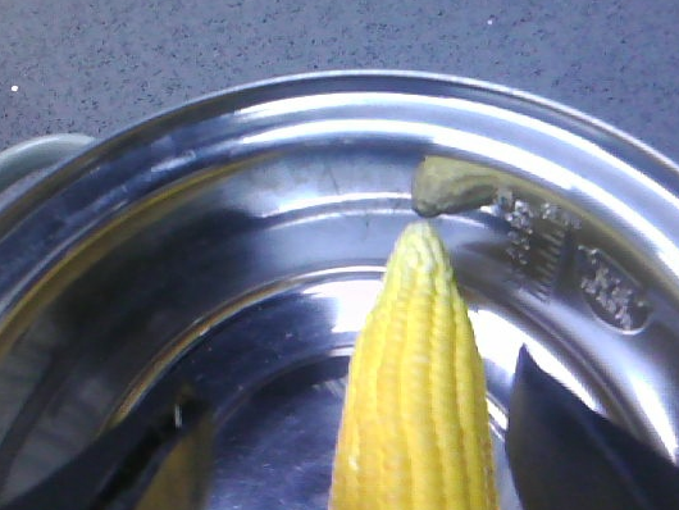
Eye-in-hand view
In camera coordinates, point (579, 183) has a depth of 17.5 cm.
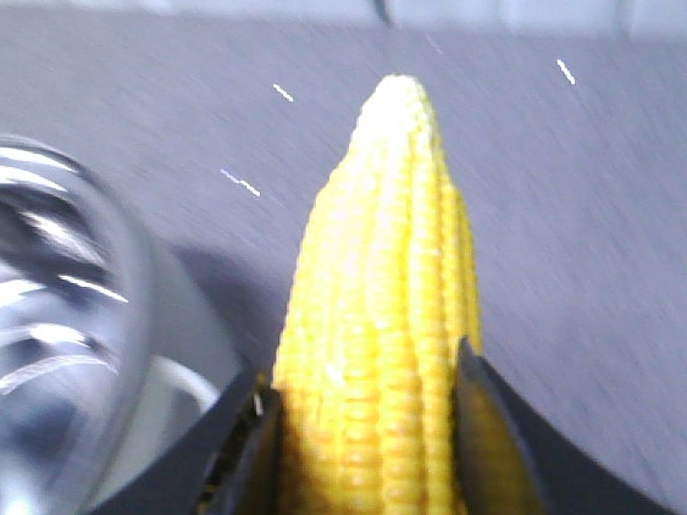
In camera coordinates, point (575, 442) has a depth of 30.0 cm.
